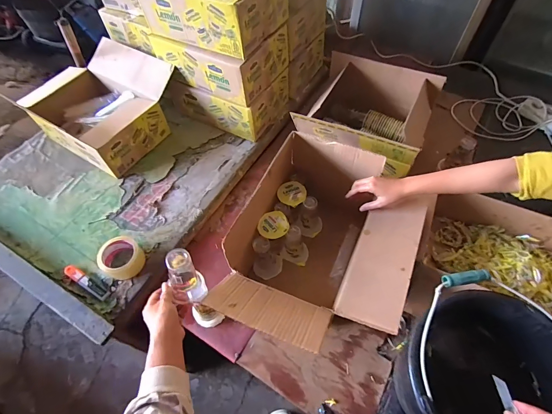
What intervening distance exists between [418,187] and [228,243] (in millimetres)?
428

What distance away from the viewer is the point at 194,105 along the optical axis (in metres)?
1.000

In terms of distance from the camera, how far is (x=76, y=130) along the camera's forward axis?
0.983m

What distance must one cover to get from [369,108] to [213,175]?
52.3 centimetres

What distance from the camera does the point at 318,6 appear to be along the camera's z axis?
964 mm

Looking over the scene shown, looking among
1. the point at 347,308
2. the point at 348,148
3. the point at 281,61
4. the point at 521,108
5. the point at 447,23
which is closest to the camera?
the point at 347,308

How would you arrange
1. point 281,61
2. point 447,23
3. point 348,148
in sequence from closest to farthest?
point 348,148, point 281,61, point 447,23

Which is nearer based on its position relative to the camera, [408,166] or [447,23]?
[408,166]

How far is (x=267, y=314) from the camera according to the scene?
57.2 cm

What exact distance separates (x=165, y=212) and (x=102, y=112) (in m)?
0.443

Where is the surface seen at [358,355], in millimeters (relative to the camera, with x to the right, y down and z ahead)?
(186, 337, 691)

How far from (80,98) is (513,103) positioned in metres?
1.516

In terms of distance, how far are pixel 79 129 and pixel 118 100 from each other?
0.157m

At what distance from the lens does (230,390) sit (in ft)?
4.136

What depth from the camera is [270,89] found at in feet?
3.106

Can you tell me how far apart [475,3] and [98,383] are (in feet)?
6.742

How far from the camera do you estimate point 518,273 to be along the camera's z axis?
0.722 meters

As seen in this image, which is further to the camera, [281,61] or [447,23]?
[447,23]

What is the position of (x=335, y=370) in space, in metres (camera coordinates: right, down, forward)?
(0.132, 0.361, 0.675)

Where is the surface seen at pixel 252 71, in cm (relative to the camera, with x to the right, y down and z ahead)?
(-6.3, -37.1, 83.6)

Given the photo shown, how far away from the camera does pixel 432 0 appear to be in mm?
1175

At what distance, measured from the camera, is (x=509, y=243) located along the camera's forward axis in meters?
0.788

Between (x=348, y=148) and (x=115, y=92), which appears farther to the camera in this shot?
(x=115, y=92)
